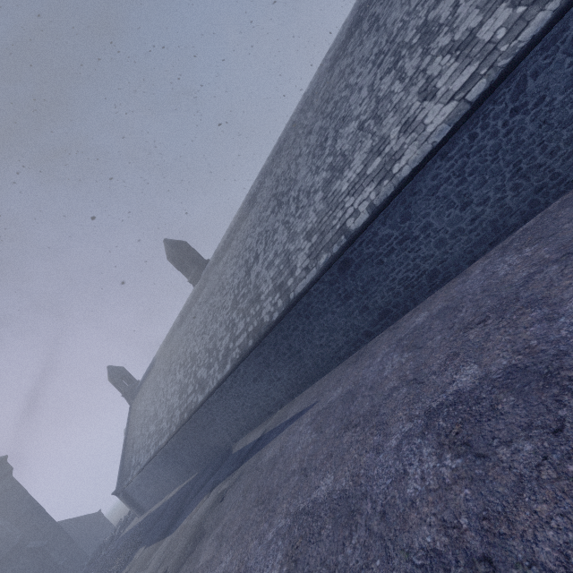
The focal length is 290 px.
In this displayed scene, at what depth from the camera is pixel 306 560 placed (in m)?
4.39

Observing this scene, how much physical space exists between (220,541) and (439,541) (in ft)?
22.6

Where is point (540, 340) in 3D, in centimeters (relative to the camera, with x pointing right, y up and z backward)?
(344, -73, -388)

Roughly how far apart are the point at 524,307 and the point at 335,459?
14.7 ft

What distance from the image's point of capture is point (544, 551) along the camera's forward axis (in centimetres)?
228

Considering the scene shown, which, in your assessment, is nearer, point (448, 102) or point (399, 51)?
point (448, 102)

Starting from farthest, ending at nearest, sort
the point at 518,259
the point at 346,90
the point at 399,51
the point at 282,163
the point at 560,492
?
the point at 282,163 > the point at 346,90 > the point at 399,51 > the point at 518,259 > the point at 560,492

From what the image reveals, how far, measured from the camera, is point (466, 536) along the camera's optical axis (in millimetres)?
2818

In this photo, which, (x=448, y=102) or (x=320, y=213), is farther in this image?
(x=320, y=213)

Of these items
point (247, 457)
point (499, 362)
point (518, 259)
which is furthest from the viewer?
point (247, 457)

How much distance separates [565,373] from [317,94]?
44.2 ft

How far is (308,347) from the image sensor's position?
10984 millimetres

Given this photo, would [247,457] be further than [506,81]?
Yes

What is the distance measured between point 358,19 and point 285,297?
11.2 meters

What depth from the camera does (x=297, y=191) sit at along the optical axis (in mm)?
11836

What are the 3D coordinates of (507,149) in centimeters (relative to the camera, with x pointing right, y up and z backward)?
(499, 311, -648)

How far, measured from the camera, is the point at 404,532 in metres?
3.41

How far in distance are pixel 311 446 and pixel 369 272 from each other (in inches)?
203

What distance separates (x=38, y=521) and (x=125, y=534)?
619 inches

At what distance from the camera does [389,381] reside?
21.4 ft

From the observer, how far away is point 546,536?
234cm

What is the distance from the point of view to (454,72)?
6.88 m

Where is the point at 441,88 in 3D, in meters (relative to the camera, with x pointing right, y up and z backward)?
(3.83, 4.89, -7.07)
